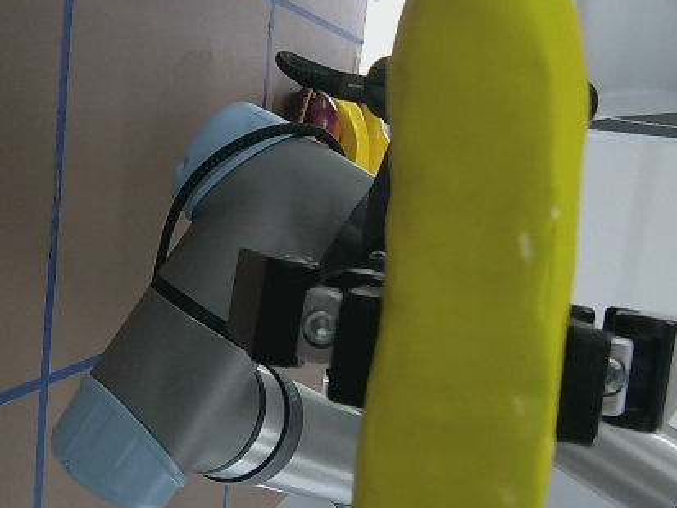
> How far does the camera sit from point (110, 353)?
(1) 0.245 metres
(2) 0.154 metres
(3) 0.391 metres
(3)
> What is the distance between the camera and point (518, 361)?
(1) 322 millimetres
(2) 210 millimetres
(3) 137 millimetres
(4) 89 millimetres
(3)
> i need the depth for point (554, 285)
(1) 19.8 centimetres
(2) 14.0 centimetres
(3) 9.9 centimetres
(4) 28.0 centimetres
(2)
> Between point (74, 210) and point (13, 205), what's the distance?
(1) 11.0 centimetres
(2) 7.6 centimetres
(2)
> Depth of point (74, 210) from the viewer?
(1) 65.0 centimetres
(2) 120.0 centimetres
(1)
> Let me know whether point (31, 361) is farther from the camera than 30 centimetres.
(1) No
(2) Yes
(2)
